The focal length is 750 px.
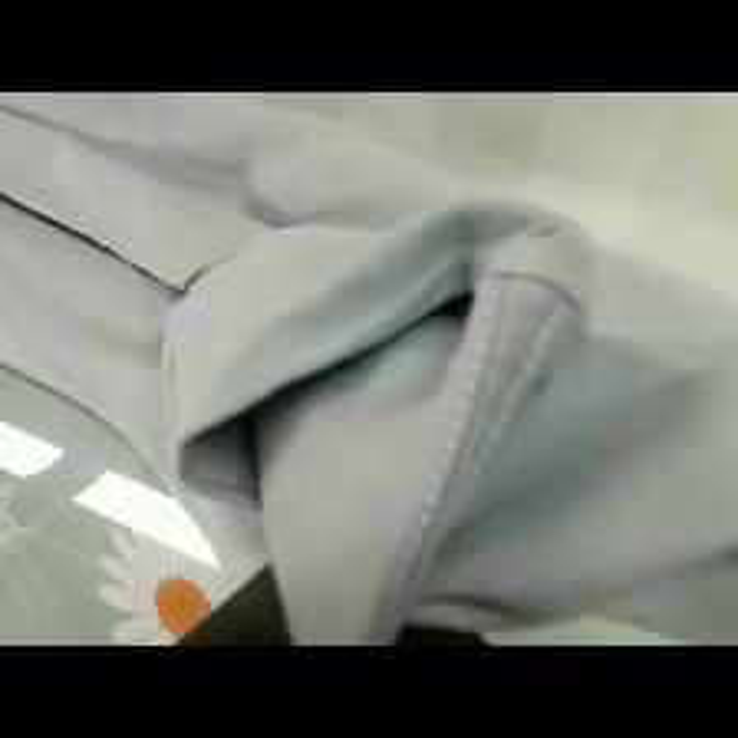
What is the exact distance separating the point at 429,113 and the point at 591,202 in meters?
0.069

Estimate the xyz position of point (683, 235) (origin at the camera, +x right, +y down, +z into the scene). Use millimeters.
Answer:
(123, -59, 258)

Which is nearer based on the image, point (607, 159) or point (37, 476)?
point (607, 159)

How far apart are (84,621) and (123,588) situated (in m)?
0.040

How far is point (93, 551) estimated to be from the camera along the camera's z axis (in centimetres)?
43.9

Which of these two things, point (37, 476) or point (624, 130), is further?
point (37, 476)

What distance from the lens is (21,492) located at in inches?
17.82

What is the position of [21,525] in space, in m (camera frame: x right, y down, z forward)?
(-0.181, 0.070, 0.459)

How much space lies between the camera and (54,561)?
1.489 ft

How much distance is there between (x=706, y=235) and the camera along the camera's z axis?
0.833ft

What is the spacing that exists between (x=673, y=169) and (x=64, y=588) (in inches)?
15.18

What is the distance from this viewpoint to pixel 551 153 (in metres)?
0.269

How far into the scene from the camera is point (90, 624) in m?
0.449

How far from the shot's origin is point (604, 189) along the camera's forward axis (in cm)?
26.5

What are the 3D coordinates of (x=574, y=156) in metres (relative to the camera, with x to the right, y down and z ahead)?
(0.089, -0.089, 0.266)

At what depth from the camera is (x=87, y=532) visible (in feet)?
1.435

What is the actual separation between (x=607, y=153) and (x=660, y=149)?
1.7 cm

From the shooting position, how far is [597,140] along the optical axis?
26.1 cm

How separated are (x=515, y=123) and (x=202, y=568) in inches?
10.44

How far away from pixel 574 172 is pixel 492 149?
0.102 feet
